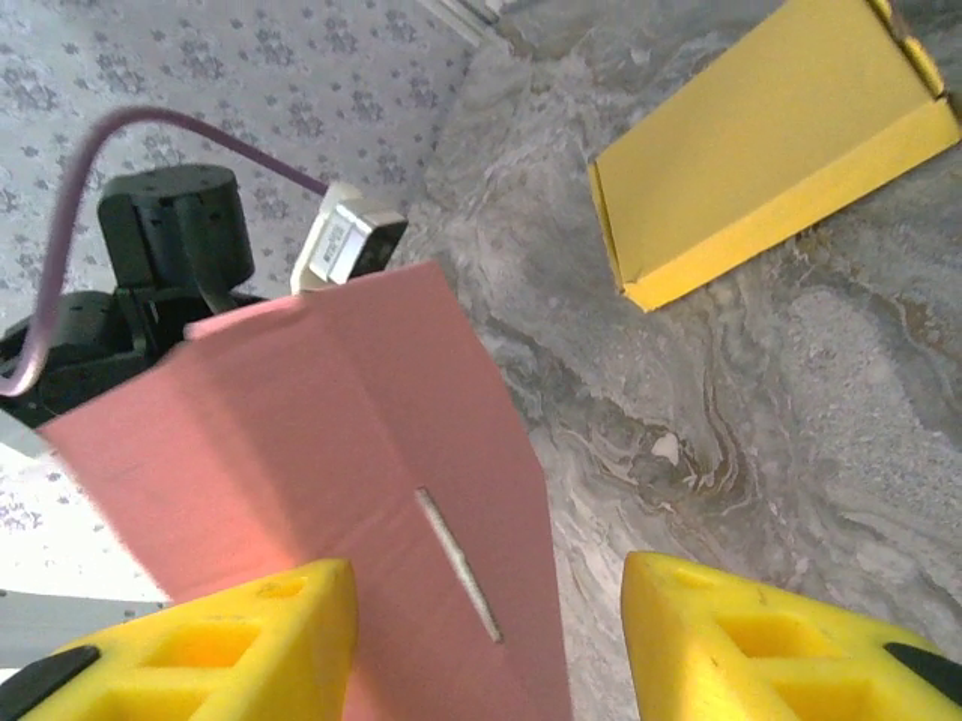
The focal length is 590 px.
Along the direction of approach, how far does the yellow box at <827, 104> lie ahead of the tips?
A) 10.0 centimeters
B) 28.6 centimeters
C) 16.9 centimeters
B) 28.6 centimeters
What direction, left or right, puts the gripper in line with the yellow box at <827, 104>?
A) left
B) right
B) right
